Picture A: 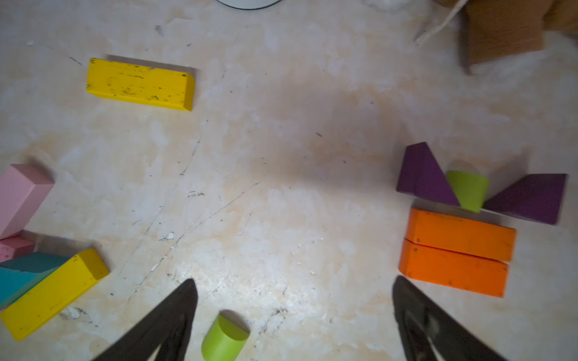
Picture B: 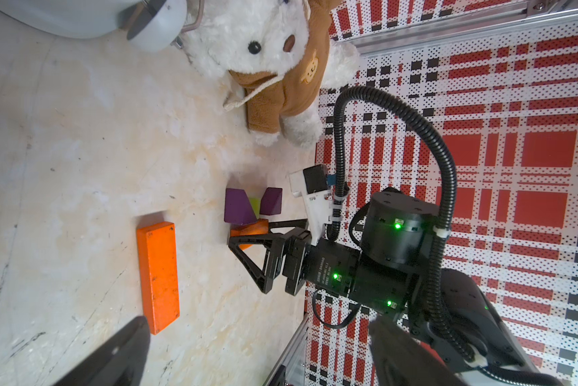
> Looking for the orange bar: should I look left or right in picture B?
Left.
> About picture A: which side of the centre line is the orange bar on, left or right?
Right.
